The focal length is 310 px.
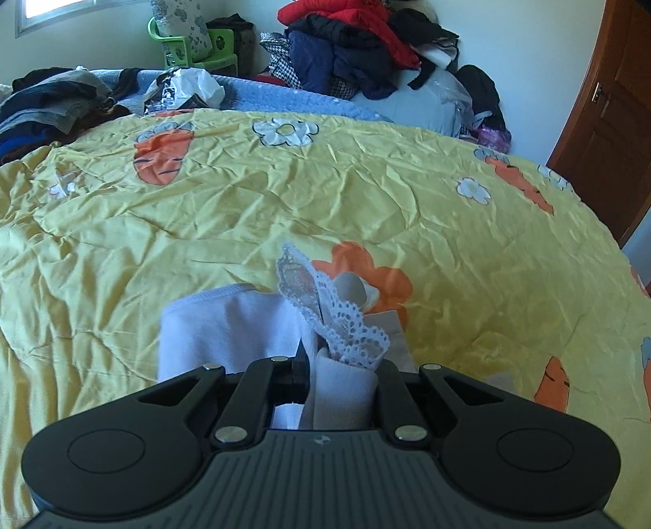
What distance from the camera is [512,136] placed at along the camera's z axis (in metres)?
1.54

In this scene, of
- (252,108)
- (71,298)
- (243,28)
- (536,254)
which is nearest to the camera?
(71,298)

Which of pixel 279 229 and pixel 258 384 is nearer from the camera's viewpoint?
pixel 258 384

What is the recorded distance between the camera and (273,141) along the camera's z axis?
0.41 metres

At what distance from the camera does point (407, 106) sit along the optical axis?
127.3 centimetres

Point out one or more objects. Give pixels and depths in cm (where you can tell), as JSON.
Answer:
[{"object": "wrinkled yellow sheet", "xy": [251, 211], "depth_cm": 29.5}, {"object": "blue blanket", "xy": [300, 98], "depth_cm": 55.0}, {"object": "small pale-grey lace-trimmed cotton garment", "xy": [226, 325]}, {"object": "crumpled white bag", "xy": [190, 86], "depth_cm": 51.8}, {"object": "yellow carrot-print bedsheet", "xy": [283, 194], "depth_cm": 32.3}]

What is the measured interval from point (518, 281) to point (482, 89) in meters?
1.61

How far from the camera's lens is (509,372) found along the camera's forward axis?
0.21 metres

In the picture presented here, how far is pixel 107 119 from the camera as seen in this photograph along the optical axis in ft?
1.48

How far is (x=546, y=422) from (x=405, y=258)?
232 millimetres

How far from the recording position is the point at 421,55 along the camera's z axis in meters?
1.20

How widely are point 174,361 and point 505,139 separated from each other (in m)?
1.82

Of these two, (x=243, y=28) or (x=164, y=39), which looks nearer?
(x=164, y=39)

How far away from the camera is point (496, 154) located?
53.2 centimetres

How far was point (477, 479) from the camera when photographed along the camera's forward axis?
0.04 metres

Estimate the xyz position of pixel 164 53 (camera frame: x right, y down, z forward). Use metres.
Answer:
(-0.999, -1.336, 1.383)

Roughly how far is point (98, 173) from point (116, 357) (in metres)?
0.27

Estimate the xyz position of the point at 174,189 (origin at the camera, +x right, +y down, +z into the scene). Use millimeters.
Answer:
(-166, -83, 303)
